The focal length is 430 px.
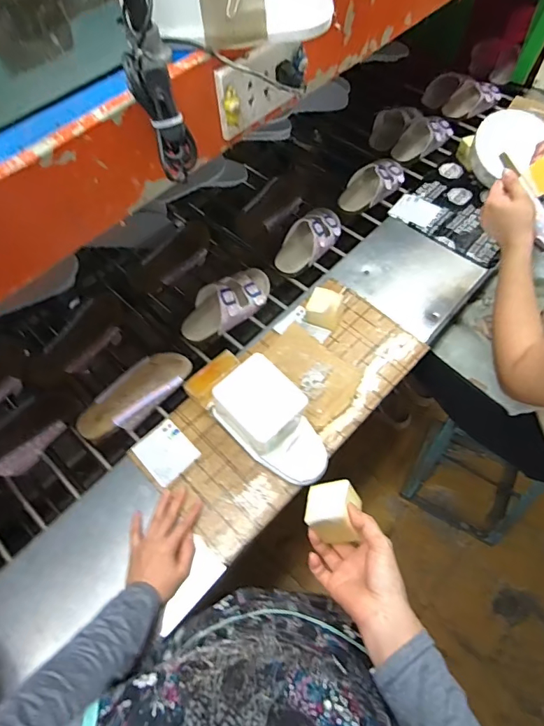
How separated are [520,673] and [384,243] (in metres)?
1.249

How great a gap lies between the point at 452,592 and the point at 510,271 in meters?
1.046

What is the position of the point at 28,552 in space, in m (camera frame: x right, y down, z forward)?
(-0.360, 0.281, 0.637)

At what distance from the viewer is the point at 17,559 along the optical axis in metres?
0.632

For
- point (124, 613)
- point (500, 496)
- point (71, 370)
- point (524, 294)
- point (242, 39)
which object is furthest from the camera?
point (500, 496)

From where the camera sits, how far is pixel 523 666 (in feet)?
3.983

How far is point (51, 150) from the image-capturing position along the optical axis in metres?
0.342

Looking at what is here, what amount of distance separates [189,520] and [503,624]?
114.9cm

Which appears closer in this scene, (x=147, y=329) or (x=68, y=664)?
(x=68, y=664)

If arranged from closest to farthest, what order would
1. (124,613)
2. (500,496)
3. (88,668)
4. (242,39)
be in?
(242,39) → (88,668) → (124,613) → (500,496)

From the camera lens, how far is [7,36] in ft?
0.893

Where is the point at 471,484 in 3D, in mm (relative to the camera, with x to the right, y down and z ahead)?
(657, 399, 1418)

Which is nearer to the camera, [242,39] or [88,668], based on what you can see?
[242,39]

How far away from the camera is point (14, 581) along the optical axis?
617 mm

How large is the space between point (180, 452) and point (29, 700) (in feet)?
1.169

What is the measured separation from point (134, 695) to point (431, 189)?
105.9 centimetres

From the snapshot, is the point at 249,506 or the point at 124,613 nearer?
the point at 124,613

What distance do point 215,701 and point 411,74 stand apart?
67.32 inches

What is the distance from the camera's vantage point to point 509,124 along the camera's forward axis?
913 millimetres

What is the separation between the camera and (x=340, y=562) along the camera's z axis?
19.26 inches

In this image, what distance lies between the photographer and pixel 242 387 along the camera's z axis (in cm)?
61.9

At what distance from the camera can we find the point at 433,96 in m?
1.242

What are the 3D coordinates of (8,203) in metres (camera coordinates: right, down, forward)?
(-0.209, -0.127, 0.341)
